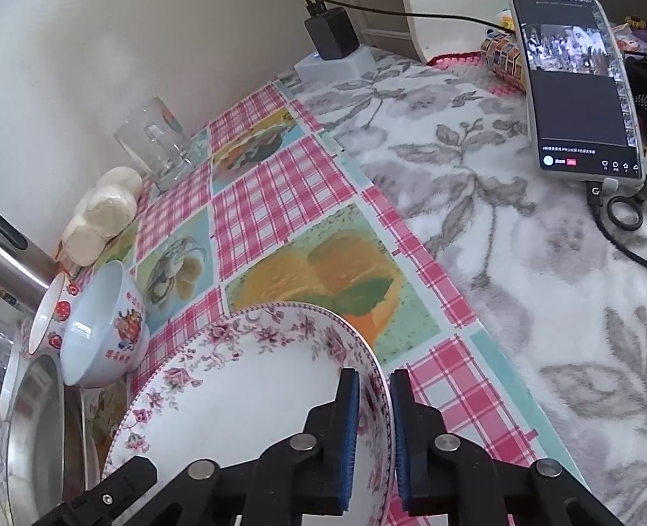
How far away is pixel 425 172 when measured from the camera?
22.0 cm

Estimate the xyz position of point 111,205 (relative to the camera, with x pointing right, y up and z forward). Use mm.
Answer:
(-305, 87, 400)

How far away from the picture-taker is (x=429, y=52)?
32.5cm

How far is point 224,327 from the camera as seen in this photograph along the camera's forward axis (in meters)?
0.18

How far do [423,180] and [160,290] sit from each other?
0.25m

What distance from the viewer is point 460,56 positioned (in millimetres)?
318

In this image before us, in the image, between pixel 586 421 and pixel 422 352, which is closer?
pixel 586 421

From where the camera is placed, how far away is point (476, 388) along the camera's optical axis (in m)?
0.13

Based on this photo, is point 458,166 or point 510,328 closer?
point 510,328

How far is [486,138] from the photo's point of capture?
214 mm

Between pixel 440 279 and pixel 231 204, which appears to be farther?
pixel 231 204

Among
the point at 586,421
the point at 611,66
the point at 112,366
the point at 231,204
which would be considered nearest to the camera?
the point at 586,421

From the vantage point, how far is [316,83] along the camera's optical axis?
0.41 m

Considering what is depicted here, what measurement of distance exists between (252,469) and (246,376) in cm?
10.3

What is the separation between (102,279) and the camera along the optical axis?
10.35 inches

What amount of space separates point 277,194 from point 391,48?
323mm

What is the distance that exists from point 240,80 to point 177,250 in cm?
40.3

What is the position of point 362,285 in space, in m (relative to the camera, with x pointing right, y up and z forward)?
(0.022, -0.013, 0.189)

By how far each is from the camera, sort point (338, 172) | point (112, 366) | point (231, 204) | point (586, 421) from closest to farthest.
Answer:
point (586, 421) → point (112, 366) → point (338, 172) → point (231, 204)

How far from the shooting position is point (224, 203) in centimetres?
31.7

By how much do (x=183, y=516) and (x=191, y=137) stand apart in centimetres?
57.6

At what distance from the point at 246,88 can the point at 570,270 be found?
60.6cm

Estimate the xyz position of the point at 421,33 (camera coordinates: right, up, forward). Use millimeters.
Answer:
(102, 272, 309)
